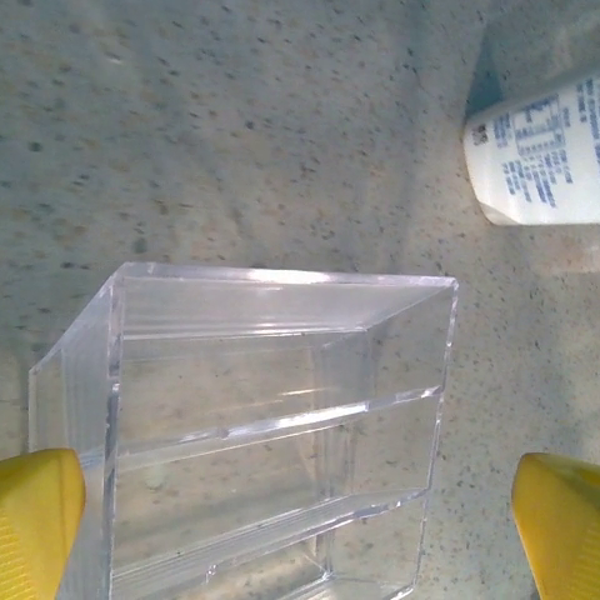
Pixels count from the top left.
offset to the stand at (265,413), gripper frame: 0.5 inches left, then 1.8 inches down, then 2.8 inches forward.
